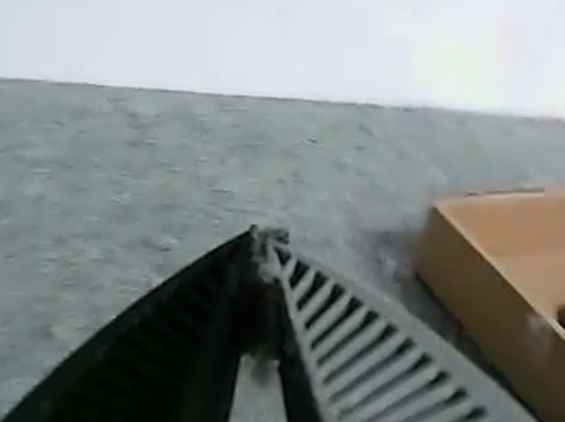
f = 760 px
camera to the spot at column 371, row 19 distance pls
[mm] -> 518 mm
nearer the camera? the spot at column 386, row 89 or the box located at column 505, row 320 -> the box located at column 505, row 320
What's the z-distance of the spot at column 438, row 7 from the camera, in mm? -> 530 mm
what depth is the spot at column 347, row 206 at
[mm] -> 418 mm
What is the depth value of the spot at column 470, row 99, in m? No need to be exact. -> 0.59 m
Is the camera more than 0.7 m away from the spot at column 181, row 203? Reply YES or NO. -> NO
